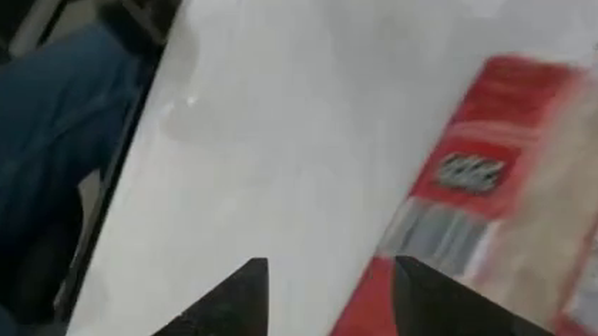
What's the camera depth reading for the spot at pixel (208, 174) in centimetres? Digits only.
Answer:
24.1
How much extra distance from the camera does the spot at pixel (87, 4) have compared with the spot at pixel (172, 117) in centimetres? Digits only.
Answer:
202.8
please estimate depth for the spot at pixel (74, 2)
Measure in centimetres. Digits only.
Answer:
235.9
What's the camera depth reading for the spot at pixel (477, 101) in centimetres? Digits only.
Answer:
21.1
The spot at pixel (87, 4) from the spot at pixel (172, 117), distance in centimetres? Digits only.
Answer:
238.1
